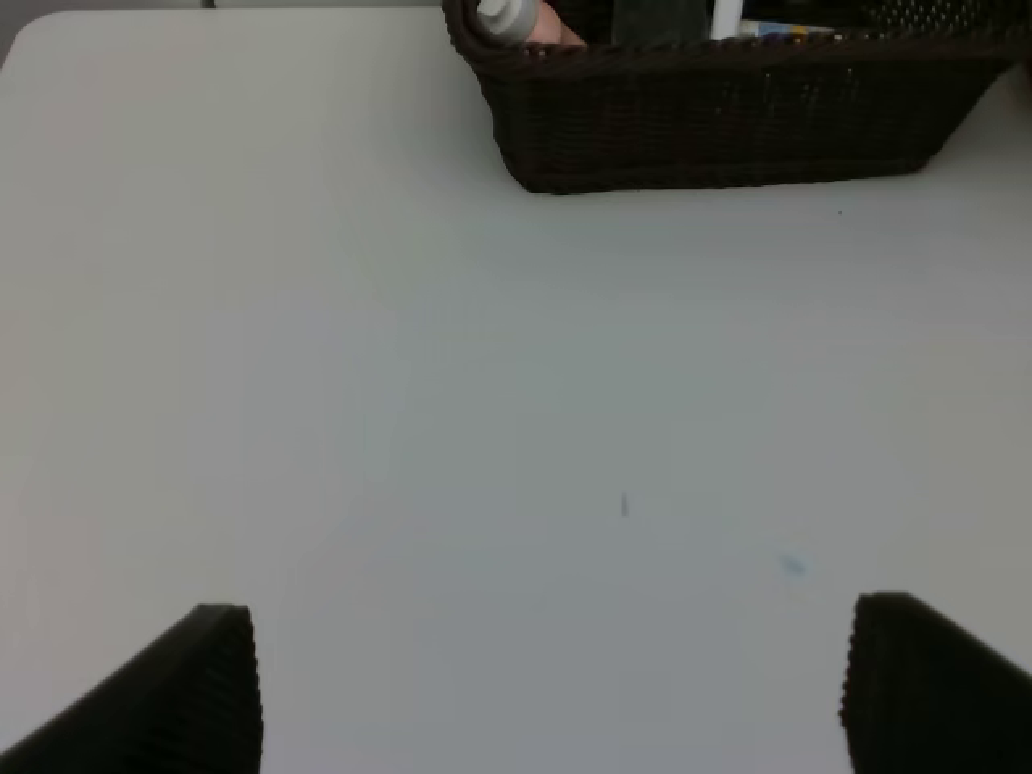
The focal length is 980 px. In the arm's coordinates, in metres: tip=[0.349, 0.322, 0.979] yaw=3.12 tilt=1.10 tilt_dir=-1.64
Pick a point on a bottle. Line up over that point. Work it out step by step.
Bottle: at (503, 28)
Going straight down, the gripper lands: below the image
Offset right in the image ≈ 0.000 m
Offset up in the image ≈ 0.332 m
Image right, in the arm's axes = (cos(yaw), sin(yaw)) = (cos(3.12), sin(3.12)) = (-1.000, 0.022)
Image up, in the arm's axes = (-sin(yaw), cos(yaw)) = (-0.022, -1.000)
Move = offset right × image right + offset up × image up = 0.000 × (-1.000, 0.022) + 0.332 × (-0.022, -1.000) = (-0.007, -0.332) m
Goal = tip + move = (0.349, 0.322) + (-0.007, -0.332) = (0.342, -0.010) m
Length of the move = √((-0.007)² + (-0.332)²) = 0.332 m
Lined up before moving (within 0.02 m)? 0.332 ≥ 0.02, so no
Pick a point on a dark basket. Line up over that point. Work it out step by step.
Dark basket: at (861, 100)
Going straight down, the gripper lands: below the image
Offset right in the image ≈ 0.168 m
Offset up in the image ≈ 0.338 m
Image right, in the arm's axes = (cos(yaw), sin(yaw)) = (cos(3.12), sin(3.12)) = (-1.000, 0.022)
Image up, in the arm's axes = (-sin(yaw), cos(yaw)) = (-0.022, -1.000)
Move = offset right × image right + offset up × image up = 0.168 × (-1.000, 0.022) + 0.338 × (-0.022, -1.000) = (-0.175, -0.334) m
Goal = tip + move = (0.349, 0.322) + (-0.175, -0.334) = (0.174, -0.012) m
Length of the move = √((-0.175)² + (-0.334)²) = 0.377 m
Lined up before moving (within 0.02 m)? 0.377 ≥ 0.02, so no
